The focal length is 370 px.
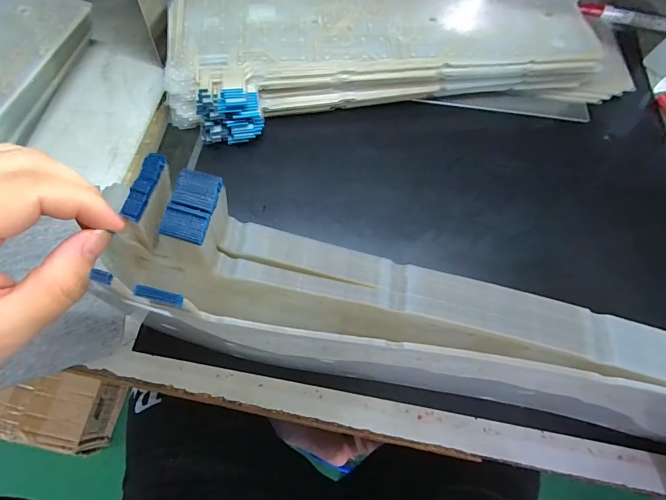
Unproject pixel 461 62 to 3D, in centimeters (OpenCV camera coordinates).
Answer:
(12.4, -18.7, 38.8)

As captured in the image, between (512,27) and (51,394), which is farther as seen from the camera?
(51,394)

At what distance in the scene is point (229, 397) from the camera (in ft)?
0.900

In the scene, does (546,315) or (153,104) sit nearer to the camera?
(546,315)

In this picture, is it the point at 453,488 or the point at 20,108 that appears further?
the point at 453,488

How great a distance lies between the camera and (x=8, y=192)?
0.412 feet

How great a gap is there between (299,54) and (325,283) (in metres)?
0.279

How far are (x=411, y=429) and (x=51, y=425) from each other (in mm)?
905

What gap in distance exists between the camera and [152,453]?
45.6 cm

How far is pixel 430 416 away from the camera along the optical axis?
29.0 cm

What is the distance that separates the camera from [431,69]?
383mm

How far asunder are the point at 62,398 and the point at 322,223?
854 mm

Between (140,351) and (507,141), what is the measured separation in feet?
1.336

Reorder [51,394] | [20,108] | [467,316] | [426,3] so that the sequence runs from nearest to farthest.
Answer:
[467,316] → [20,108] → [426,3] → [51,394]

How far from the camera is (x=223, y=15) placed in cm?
38.2

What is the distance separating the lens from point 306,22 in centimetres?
38.6

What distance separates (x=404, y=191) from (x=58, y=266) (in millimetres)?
293

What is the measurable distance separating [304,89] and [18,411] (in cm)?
97.2

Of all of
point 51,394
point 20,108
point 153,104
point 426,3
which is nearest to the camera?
point 20,108

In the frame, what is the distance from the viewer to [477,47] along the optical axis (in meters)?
0.396

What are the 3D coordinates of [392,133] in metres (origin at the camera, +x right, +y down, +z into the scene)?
(0.060, -0.122, 0.399)

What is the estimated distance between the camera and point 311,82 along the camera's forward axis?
37.1 cm

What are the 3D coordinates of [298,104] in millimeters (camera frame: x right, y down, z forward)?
(-38, -150, 383)
